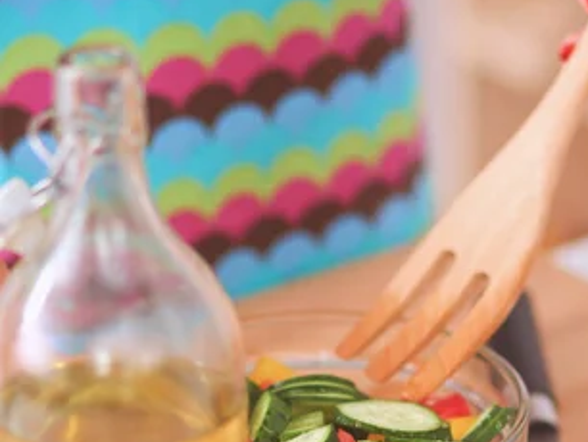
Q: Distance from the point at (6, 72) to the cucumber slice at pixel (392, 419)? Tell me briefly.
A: Around 48 centimetres, point to point.
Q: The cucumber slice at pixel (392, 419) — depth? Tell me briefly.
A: Depth: 147 centimetres.
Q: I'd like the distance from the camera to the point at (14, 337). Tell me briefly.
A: 123 centimetres from the camera.
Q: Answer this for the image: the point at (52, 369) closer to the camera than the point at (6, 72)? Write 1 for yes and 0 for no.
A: 1
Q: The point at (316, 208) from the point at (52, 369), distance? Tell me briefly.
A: Just about 78 centimetres.
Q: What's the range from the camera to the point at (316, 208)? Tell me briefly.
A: Roughly 199 centimetres from the viewpoint.
